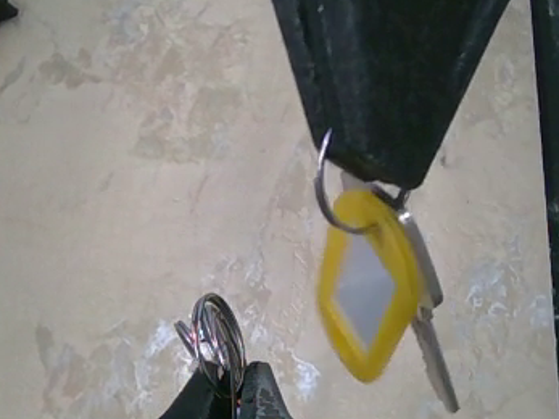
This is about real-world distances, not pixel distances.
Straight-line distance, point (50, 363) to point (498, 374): 28.8 centimeters.
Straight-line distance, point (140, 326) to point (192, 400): 31.1 centimeters.
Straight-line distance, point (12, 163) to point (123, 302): 18.2 centimeters.
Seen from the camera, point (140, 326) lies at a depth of 41.4 centimeters.
